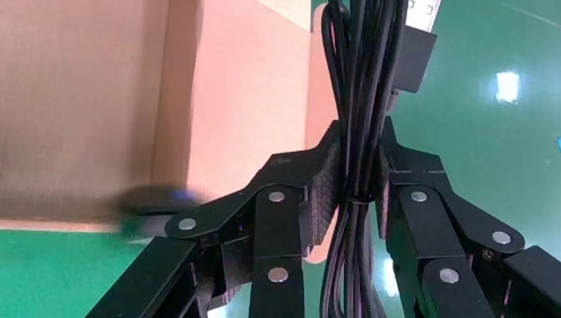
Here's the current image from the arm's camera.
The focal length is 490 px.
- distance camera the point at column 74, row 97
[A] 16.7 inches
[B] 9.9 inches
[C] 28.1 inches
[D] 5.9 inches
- [A] 16.7 inches
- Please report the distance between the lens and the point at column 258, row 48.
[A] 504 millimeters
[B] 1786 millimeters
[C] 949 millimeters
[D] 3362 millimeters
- [A] 504 millimeters
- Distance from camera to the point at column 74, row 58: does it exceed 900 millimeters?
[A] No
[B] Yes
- [A] No
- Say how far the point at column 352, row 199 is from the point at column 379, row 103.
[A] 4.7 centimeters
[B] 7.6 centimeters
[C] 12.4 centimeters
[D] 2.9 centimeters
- [D] 2.9 centimeters
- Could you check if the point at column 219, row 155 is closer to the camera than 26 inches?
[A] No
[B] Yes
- [B] Yes
